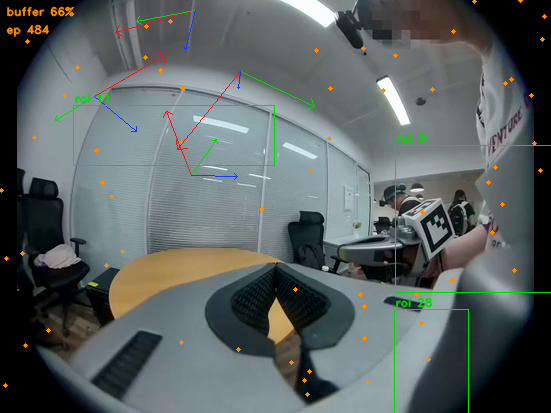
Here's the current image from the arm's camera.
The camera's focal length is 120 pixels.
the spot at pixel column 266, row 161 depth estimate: 1.3 m
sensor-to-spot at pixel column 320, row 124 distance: 1.8 m
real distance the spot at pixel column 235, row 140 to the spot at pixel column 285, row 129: 0.7 m
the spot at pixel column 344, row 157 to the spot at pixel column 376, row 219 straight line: 1.9 m
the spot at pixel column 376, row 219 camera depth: 2.6 m
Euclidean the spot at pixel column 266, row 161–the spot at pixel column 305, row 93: 1.7 m
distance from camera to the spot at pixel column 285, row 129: 1.4 m
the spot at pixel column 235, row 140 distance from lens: 1.1 m
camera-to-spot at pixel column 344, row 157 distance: 2.1 m
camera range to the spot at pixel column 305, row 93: 1.7 m
